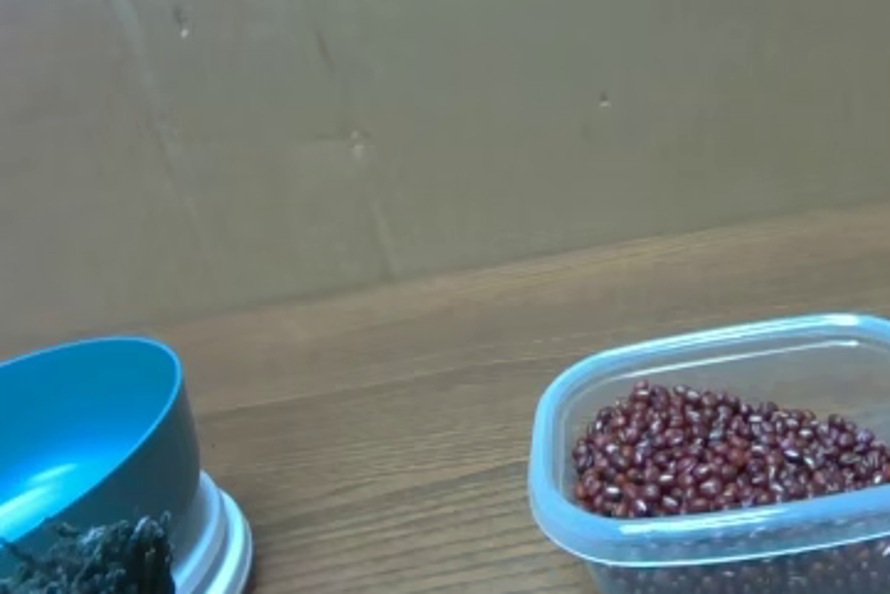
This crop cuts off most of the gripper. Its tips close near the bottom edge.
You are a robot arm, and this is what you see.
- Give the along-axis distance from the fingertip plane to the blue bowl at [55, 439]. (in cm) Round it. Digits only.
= 25
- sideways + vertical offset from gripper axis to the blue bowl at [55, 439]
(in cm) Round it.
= 25 to the left / 17 down
